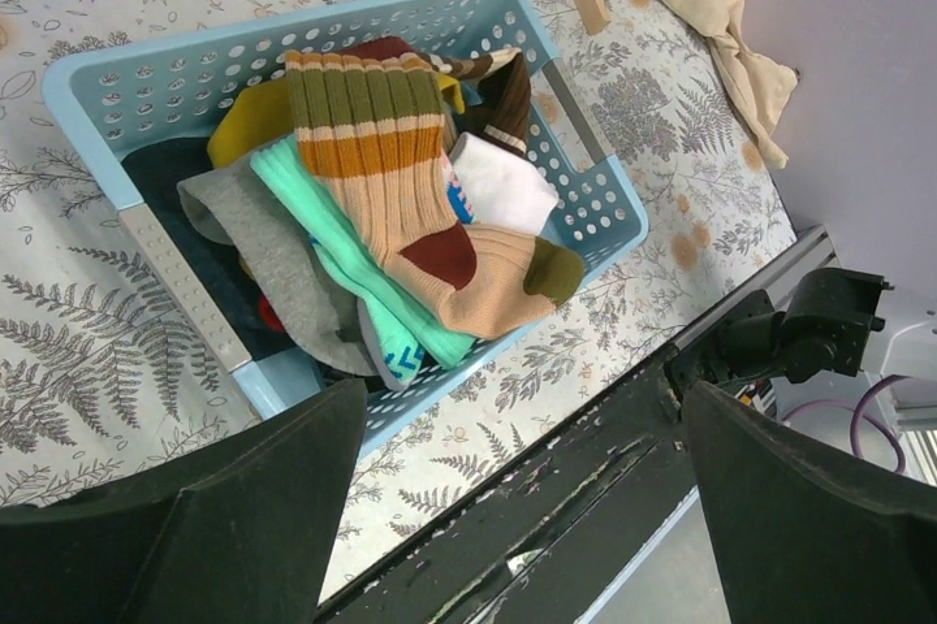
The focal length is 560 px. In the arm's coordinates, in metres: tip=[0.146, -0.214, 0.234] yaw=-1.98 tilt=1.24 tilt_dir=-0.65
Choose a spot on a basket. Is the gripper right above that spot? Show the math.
Basket: at (98, 98)
Where the gripper would land: (308, 438)
Gap right in the picture: about -0.124 m
Gap up in the picture: about 0.139 m
Picture right, in the arm's axes = (cos(yaw), sin(yaw)) = (cos(-1.98), sin(-1.98)) = (-0.398, -0.917)
Picture up, in the arm's axes = (-sin(yaw), cos(yaw)) = (0.917, -0.398)
Move = gap right * picture right + gap up * picture up = -0.124 * (-0.398, -0.917) + 0.139 * (0.917, -0.398) = (0.177, 0.058) m
Goal = tip + move = (0.146, -0.214) + (0.177, 0.058) = (0.323, -0.156) m
Distance to move = sqrt(0.177^2 + 0.058^2) = 0.186 m
Lined up (within 0.02 m)? 0.186 >= 0.02, so no
